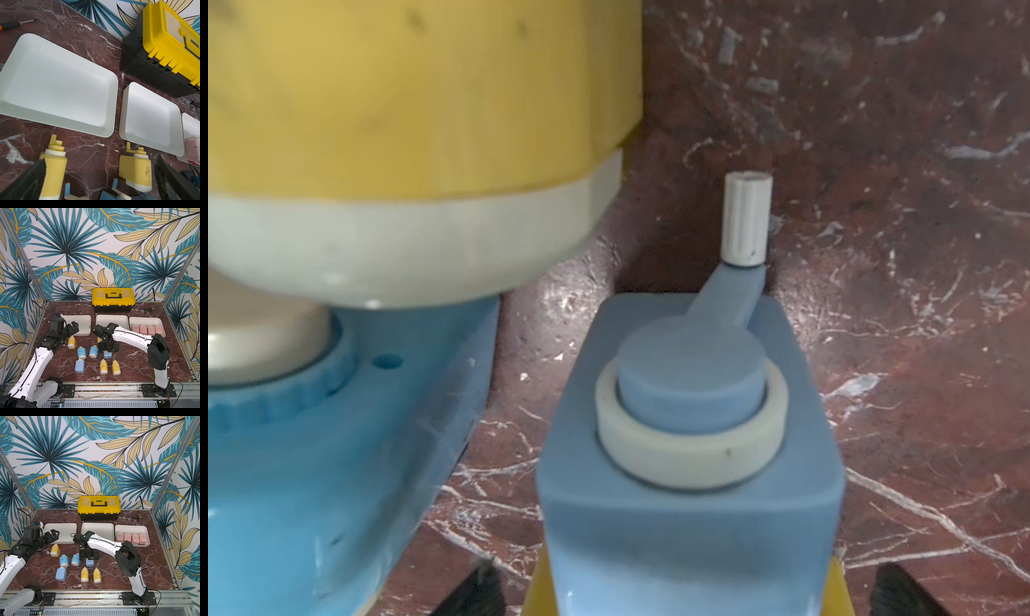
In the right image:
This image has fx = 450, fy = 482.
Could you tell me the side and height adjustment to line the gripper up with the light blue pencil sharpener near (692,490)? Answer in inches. Needs 0.0 inches right and 1.4 inches up to point at the light blue pencil sharpener near (692,490).
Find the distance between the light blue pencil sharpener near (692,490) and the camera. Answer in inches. The light blue pencil sharpener near (692,490) sits about 2.8 inches away.
